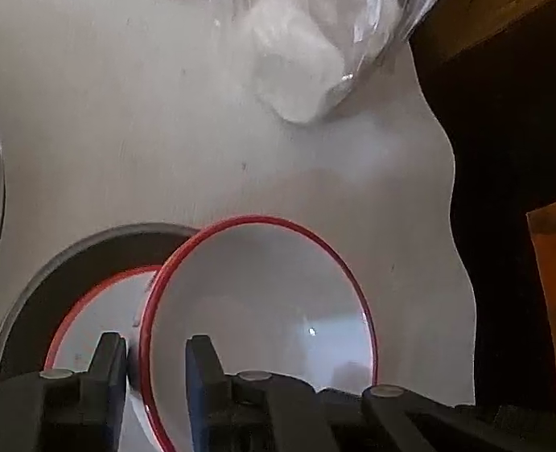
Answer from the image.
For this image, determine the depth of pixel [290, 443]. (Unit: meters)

0.080 m

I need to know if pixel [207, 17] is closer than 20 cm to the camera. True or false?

False

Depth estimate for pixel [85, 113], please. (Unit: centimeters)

26.5 cm

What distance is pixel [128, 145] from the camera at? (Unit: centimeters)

27.4 cm

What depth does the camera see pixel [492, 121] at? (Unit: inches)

20.7 in

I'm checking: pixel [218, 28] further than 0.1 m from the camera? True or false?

True

